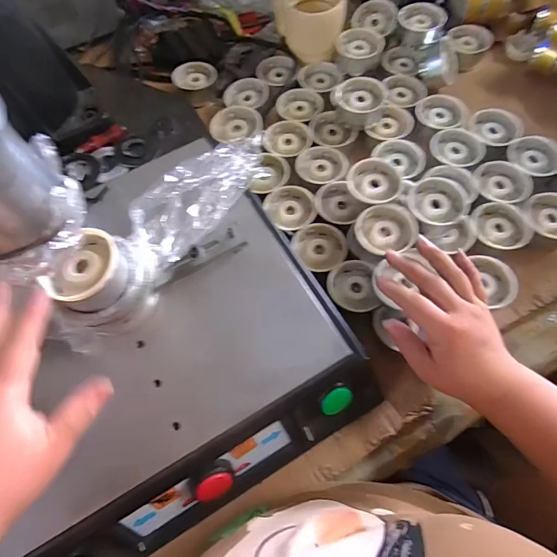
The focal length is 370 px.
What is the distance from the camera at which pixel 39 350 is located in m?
0.266

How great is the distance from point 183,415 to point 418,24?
676 mm

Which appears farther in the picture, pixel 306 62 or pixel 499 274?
pixel 306 62

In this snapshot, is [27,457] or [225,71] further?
[225,71]

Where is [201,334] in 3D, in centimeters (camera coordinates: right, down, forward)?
(-8.0, 5.8, 38.0)

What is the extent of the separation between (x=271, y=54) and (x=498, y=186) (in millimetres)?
409

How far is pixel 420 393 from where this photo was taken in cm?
41.9

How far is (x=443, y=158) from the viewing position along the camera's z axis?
51.8 centimetres

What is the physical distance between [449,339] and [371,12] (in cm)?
57.5

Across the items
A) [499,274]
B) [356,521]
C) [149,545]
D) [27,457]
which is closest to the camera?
[27,457]

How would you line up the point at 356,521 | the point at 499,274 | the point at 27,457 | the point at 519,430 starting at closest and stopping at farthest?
the point at 27,457 < the point at 356,521 < the point at 519,430 < the point at 499,274

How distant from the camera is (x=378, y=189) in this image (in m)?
0.462

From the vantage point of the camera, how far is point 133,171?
1.526 feet

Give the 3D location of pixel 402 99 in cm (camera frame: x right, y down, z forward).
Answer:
(19.6, -28.5, 58.1)

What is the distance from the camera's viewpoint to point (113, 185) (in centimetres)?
45.4

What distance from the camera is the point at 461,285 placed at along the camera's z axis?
0.350 m

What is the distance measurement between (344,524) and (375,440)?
0.118 metres

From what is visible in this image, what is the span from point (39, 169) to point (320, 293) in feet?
0.900

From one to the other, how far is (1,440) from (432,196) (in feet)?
1.578

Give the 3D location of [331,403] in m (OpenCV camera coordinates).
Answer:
(0.055, 0.128, 0.375)

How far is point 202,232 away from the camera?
1.279ft

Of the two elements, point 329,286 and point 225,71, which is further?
point 225,71

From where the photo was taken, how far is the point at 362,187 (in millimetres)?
465
